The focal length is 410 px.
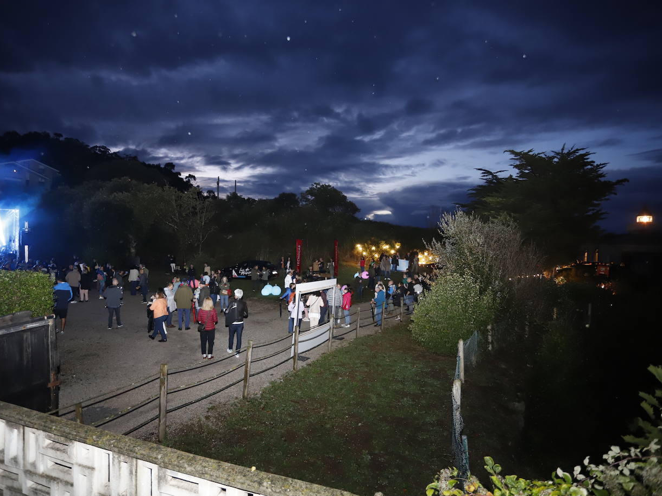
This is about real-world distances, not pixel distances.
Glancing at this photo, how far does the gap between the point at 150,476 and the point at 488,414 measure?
7922 mm

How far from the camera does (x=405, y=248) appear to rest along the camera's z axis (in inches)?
1775

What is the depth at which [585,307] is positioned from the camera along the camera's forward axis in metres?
21.4

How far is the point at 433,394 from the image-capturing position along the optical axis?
962 centimetres

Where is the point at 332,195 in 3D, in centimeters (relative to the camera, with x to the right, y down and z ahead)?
(21, -789, 6074)

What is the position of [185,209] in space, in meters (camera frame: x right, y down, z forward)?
(-13.50, -3.59, 37.24)

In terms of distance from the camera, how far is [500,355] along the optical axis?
1427cm

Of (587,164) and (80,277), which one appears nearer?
(80,277)

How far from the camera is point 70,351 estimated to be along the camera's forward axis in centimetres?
1129

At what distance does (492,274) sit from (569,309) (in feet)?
23.7

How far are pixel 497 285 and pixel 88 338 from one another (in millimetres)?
13953

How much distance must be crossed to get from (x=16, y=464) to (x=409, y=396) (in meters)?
7.51

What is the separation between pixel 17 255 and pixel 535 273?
84.4 ft

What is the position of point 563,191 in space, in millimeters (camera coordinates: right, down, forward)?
(18473, -4458, 33024)

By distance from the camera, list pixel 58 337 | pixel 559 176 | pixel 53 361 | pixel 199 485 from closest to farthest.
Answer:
pixel 199 485 < pixel 53 361 < pixel 58 337 < pixel 559 176

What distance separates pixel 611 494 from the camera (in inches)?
80.7

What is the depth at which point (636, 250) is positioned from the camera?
4648 cm

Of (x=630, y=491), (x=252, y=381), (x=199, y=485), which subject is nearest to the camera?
(x=630, y=491)

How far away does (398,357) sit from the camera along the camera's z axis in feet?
40.7

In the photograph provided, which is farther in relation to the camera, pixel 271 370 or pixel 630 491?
pixel 271 370

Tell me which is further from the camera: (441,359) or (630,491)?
(441,359)

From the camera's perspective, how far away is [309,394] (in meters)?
9.08

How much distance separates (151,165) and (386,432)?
74.3 meters
